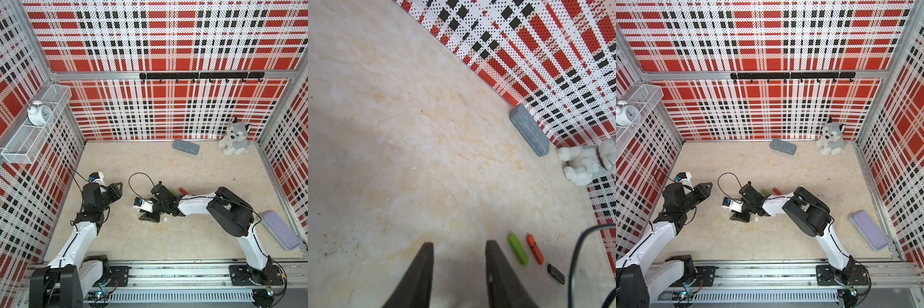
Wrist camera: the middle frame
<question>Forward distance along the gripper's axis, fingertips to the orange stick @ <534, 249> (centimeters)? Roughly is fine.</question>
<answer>17 cm.</answer>
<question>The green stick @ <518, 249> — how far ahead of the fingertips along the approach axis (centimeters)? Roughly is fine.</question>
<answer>15 cm.</answer>
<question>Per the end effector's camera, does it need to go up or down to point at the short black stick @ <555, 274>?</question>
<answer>Down.</answer>
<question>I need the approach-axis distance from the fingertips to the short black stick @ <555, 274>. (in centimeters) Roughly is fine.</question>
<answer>16 cm.</answer>
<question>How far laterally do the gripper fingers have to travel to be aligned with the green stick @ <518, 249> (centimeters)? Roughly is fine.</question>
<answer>Right by 11 cm.</answer>
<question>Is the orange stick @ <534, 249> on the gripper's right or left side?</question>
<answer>Right.</answer>
